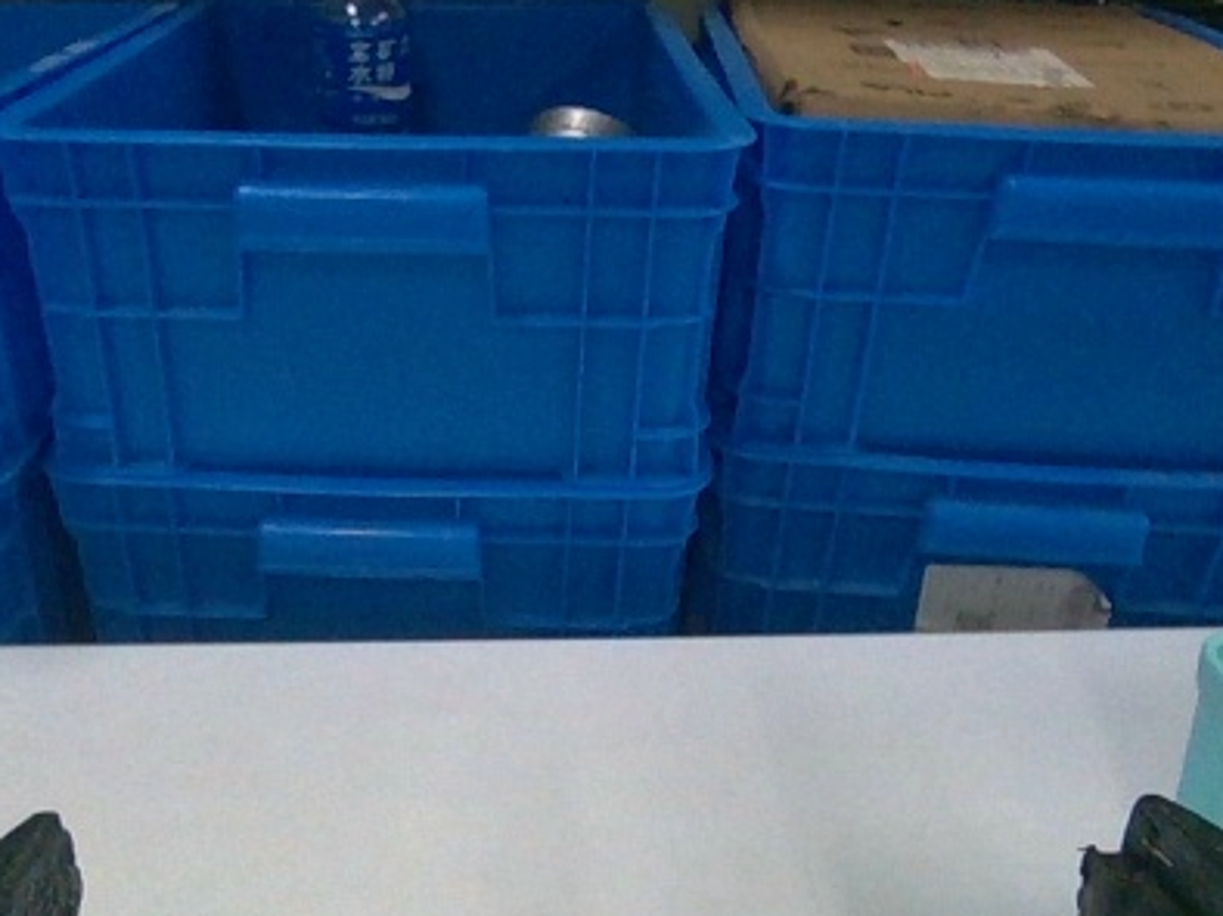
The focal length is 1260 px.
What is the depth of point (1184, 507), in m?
0.609
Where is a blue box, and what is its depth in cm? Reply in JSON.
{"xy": [457, 299], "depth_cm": 53.5}
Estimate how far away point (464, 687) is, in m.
0.534
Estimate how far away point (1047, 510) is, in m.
0.608
